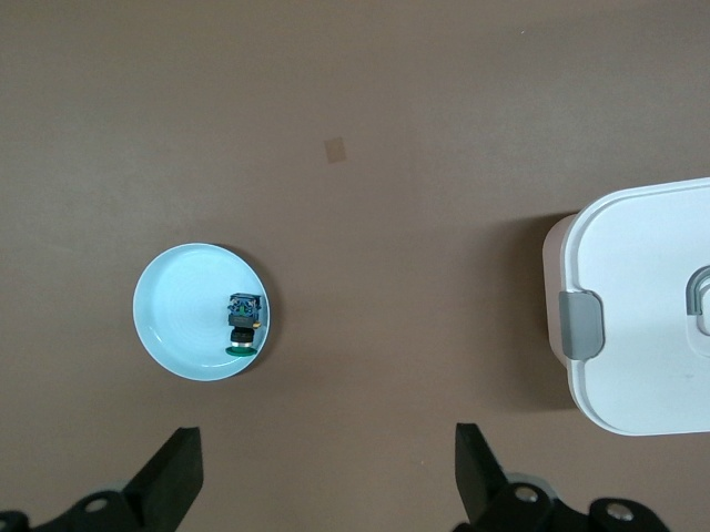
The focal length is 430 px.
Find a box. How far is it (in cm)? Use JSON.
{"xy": [638, 309], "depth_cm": 38.9}
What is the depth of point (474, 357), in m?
0.562
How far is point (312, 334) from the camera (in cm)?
57.4
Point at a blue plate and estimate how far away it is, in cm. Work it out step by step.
Position in the image: (179, 321)
Edges: (132, 311), (270, 311)
Apparent size = 270 - 132 = 138 px
Actual size ≈ 18.6 cm
Depth = focal length × actual size / apparent size = 430 × 18.6 / 138 = 58.0 cm
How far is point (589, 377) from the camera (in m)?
0.399
